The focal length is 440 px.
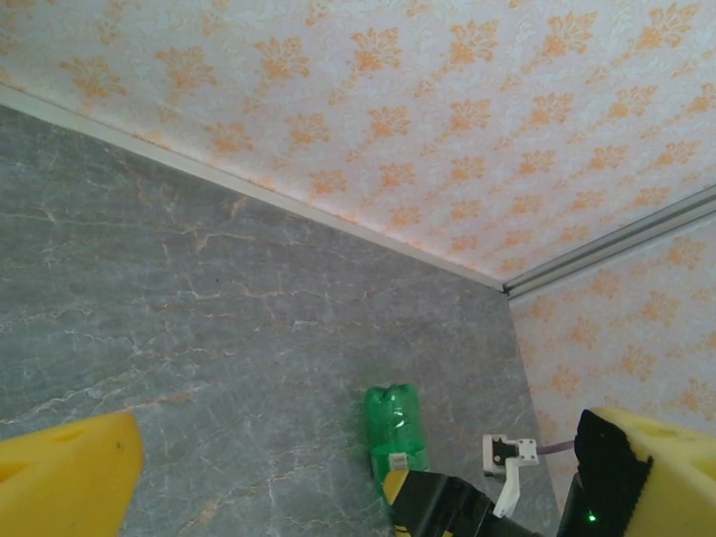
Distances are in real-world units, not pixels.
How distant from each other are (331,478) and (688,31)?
577 millimetres

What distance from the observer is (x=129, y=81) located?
1.445 ft

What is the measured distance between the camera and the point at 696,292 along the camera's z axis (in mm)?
656

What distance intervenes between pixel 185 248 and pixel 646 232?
702 mm

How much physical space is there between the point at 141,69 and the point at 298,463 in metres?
0.42

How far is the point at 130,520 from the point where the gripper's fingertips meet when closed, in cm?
33.5

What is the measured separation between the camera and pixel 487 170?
0.60 m

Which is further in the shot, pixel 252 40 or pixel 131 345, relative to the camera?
pixel 252 40

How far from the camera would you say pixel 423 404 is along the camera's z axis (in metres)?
0.58

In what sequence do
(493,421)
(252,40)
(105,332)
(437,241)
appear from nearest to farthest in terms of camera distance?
(105,332) < (252,40) < (493,421) < (437,241)

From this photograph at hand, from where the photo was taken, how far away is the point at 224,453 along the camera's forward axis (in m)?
0.40

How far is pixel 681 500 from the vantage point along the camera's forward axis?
0.06 metres

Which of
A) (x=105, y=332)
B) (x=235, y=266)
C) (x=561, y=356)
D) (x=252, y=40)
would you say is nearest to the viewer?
(x=105, y=332)

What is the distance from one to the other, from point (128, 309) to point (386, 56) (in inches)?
13.70

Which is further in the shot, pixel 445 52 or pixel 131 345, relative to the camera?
pixel 445 52

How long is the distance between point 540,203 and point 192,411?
0.56 metres

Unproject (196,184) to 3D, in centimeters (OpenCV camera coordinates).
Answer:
(-17.9, -9.8, 50.4)

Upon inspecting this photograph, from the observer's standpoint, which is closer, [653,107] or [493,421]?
[653,107]

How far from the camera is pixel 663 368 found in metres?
0.66

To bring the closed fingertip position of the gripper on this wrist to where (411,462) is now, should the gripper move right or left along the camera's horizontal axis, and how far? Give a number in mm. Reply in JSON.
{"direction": "right", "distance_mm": 59}

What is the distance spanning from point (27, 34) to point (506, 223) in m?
0.65

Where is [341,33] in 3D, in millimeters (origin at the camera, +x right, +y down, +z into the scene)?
(-10, -224, 415)

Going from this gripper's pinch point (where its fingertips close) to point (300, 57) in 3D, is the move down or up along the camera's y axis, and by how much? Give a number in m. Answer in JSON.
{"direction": "up", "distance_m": 0.245}

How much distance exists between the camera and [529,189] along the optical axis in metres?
0.64

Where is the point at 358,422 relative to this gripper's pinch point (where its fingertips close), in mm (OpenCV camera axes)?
(6, 141, 413)

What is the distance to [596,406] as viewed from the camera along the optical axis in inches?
28.58

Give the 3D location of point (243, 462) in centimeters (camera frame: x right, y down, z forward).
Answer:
(-10.1, 17.9, 40.6)
